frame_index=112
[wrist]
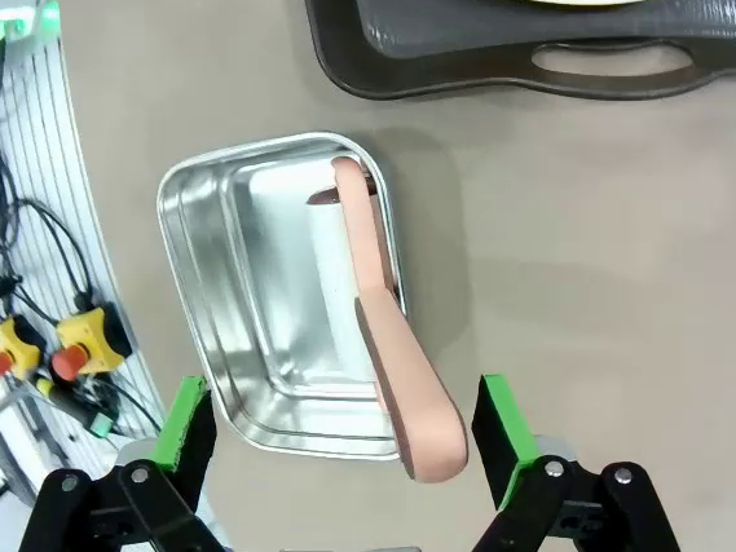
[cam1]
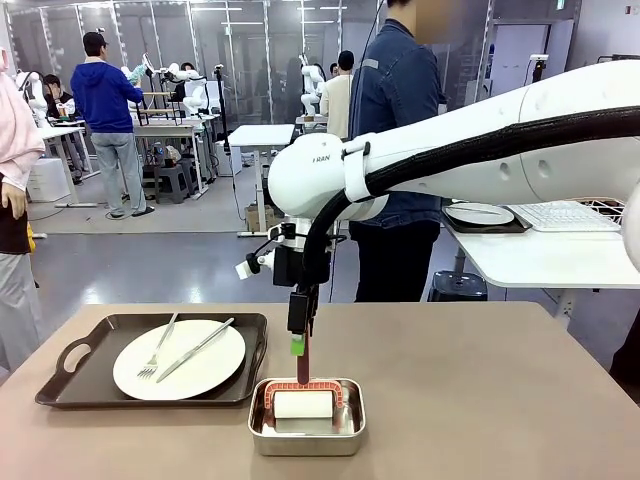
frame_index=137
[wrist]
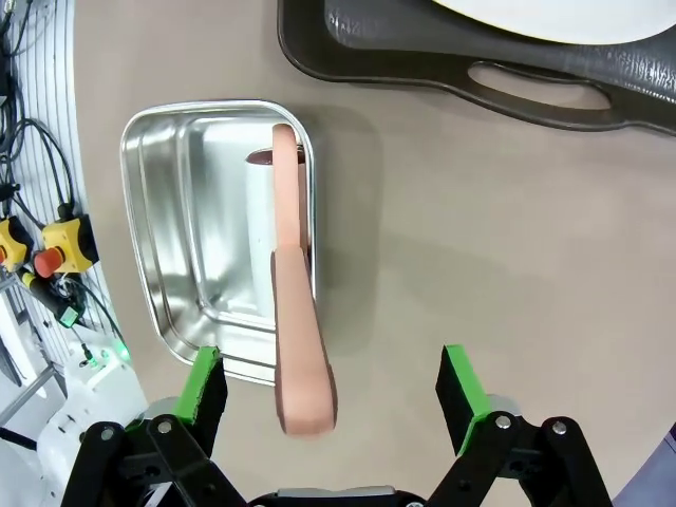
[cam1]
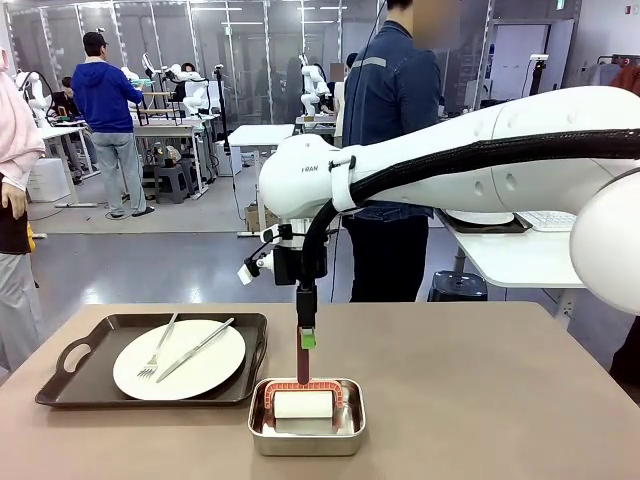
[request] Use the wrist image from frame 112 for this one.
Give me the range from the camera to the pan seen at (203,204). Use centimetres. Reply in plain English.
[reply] The range from the camera to the pan seen at (203,204) is 26.4 centimetres.
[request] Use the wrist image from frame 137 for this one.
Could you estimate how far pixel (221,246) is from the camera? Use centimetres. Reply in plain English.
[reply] Pixel (221,246) is at a depth of 28.1 centimetres.
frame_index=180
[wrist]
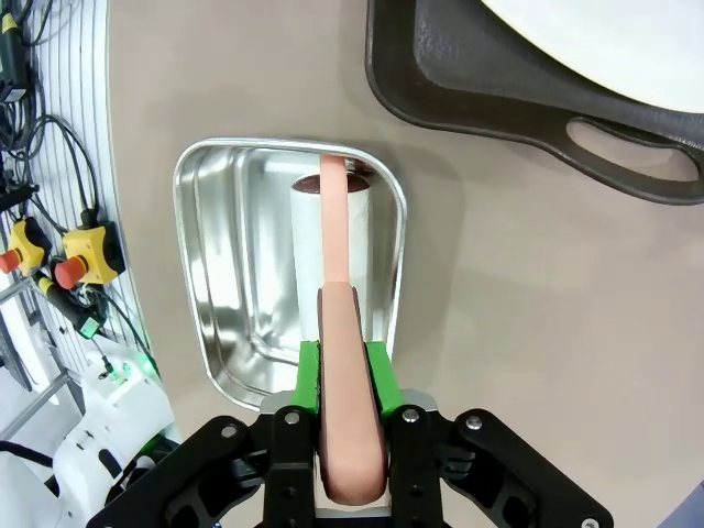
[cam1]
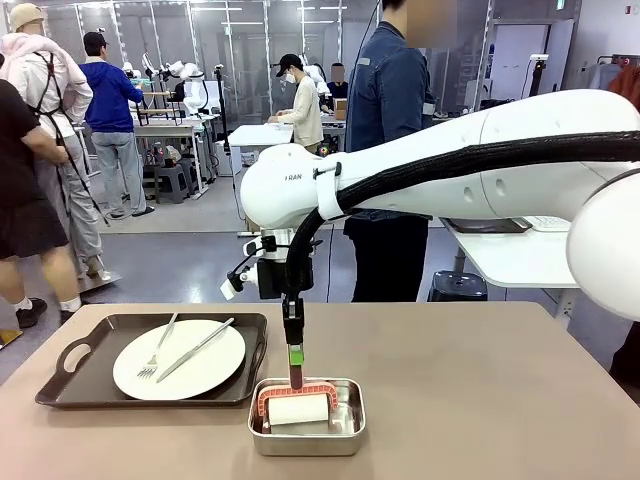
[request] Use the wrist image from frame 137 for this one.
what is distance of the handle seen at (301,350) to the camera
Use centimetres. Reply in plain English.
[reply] The scene depth at the handle seen at (301,350) is 12.2 centimetres.
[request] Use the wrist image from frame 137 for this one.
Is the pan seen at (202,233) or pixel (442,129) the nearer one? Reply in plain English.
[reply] For the pan seen at (202,233) versus pixel (442,129), closer to the camera is pixel (442,129).
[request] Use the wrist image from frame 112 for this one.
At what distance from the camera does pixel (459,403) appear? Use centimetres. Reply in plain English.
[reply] Relative to the camera, pixel (459,403) sits at a depth of 29.5 centimetres.
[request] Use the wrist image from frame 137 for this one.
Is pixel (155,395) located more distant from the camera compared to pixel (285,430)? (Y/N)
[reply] Y
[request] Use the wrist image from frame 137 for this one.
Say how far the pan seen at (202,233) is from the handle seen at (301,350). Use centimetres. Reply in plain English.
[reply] The Euclidean distance from the pan seen at (202,233) to the handle seen at (301,350) measures 18.9 centimetres.
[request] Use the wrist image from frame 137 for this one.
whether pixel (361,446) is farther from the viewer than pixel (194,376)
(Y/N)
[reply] Y
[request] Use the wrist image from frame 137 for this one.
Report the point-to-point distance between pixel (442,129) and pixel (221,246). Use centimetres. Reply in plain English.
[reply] A straight line from pixel (442,129) to pixel (221,246) would be 17.8 centimetres long.
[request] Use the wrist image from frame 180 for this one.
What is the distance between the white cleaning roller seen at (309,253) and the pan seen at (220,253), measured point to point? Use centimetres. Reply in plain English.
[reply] The vector from the white cleaning roller seen at (309,253) to the pan seen at (220,253) has a length of 8.9 centimetres.
